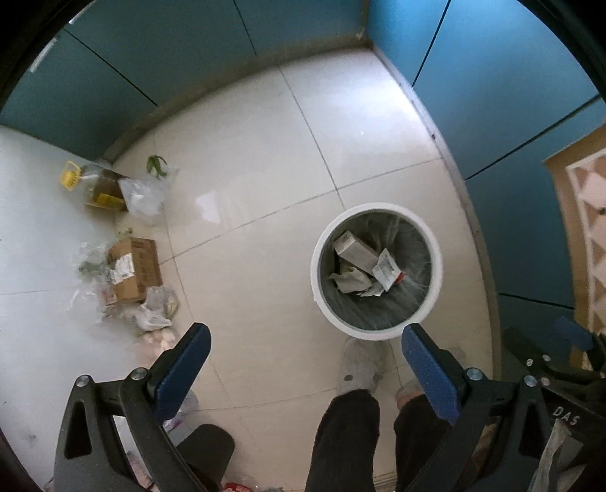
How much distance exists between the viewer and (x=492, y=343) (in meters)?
0.47

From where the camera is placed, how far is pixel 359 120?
52.3cm

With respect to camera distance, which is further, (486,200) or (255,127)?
(255,127)

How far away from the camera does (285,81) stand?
1.794 feet

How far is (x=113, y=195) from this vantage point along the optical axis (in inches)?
21.99

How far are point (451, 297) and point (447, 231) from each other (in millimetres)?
169

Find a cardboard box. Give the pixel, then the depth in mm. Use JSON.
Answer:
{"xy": [136, 267], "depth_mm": 522}

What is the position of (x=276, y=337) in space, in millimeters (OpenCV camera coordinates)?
(-63, 201, 551)

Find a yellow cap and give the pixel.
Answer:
(70,178)

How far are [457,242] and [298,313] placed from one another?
1.466ft

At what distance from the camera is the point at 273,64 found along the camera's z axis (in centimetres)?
55.9

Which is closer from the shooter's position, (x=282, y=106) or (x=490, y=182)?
(x=490, y=182)

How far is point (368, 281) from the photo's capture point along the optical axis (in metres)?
0.43

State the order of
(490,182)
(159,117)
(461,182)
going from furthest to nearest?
(159,117), (461,182), (490,182)

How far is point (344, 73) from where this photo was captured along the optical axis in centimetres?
52.8

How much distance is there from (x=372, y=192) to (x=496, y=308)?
46.2cm

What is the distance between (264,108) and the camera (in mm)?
550

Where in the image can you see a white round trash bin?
(320, 250)

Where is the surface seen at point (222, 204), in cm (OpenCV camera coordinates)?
(-20.2, -13.2, 55.8)

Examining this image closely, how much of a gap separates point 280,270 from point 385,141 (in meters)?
0.42
